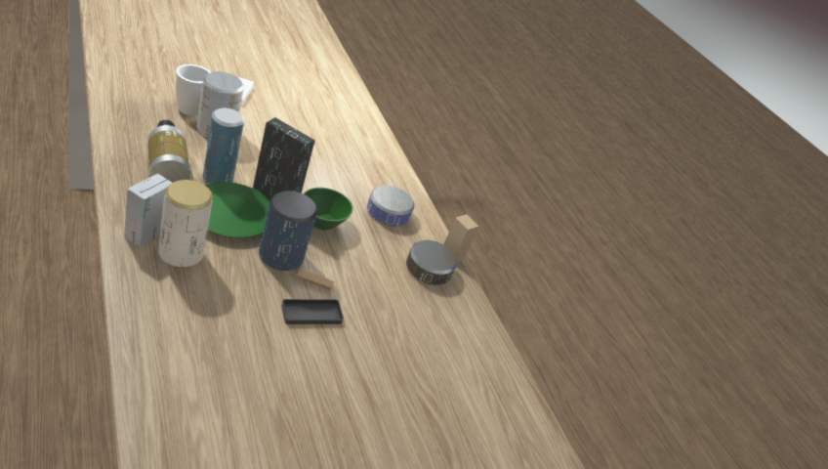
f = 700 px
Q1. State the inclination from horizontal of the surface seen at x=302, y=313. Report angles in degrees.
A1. 0°

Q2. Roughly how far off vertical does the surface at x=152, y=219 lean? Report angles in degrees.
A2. 0°

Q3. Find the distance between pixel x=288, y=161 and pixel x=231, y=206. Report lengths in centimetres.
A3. 12.6 cm

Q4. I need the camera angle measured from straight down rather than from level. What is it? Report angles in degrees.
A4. 53°

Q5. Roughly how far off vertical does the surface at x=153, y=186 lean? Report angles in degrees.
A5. 90°

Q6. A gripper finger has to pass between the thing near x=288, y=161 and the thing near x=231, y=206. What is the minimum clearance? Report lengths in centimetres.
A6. 0.6 cm

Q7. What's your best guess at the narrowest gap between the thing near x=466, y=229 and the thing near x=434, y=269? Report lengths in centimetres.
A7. 1.2 cm

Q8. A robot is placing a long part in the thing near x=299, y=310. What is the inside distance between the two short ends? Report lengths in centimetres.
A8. 8.6 cm

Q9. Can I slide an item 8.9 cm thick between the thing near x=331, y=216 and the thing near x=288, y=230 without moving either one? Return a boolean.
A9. False

